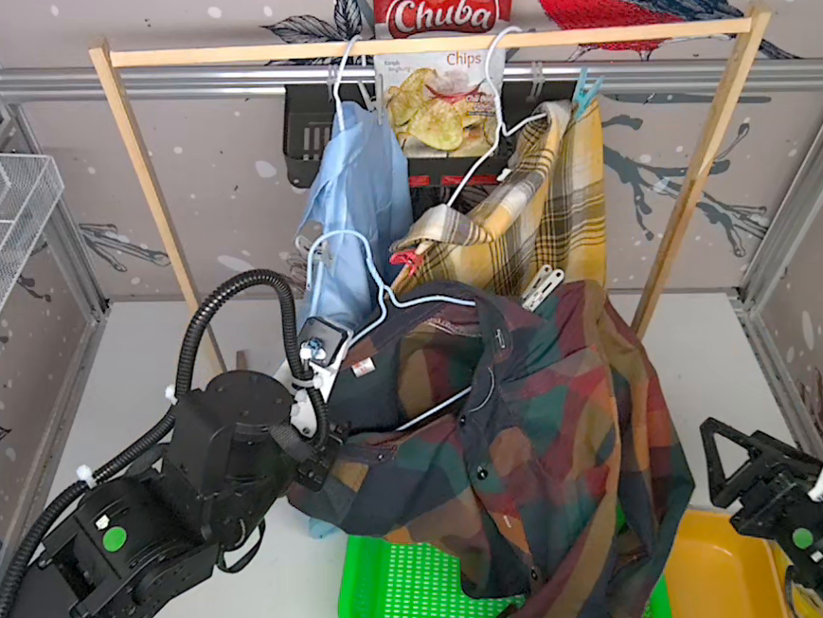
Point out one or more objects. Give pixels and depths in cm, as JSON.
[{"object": "teal clothespin", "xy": [585, 94], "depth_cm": 79.0}, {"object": "red Chuba chips bag", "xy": [438, 104], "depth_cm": 87.6}, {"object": "white hanger of yellow shirt", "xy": [534, 118], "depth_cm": 73.2}]
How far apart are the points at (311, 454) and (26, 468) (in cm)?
71.6
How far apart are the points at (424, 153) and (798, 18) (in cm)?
52.6
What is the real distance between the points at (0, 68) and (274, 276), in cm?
74.7
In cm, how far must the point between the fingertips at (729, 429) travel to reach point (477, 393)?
23.3
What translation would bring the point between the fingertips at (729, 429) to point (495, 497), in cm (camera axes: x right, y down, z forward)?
-19.9, 8.4, 10.7
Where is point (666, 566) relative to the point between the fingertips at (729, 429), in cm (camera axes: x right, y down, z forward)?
1.3, 18.0, 17.7
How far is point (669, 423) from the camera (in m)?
0.772
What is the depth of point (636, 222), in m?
1.196
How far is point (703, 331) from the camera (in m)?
1.220
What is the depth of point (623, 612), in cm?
82.1
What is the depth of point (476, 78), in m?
0.865
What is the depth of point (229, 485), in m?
0.455
